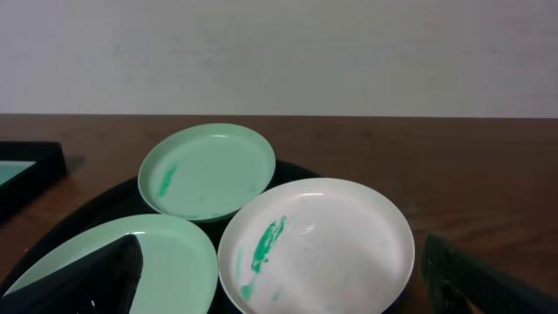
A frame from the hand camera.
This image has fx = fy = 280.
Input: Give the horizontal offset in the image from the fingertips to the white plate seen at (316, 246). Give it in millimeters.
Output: right: 40 mm
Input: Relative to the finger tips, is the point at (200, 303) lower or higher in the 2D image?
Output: lower
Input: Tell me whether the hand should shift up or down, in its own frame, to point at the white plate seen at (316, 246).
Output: down
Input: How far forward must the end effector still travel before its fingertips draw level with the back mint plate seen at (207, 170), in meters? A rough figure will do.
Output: 0.29 m
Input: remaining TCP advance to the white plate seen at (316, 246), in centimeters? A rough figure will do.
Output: 15 cm
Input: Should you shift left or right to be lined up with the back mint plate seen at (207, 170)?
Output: left
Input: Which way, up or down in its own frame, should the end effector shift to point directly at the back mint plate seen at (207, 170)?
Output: down
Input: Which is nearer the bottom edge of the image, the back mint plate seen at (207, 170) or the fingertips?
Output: the fingertips
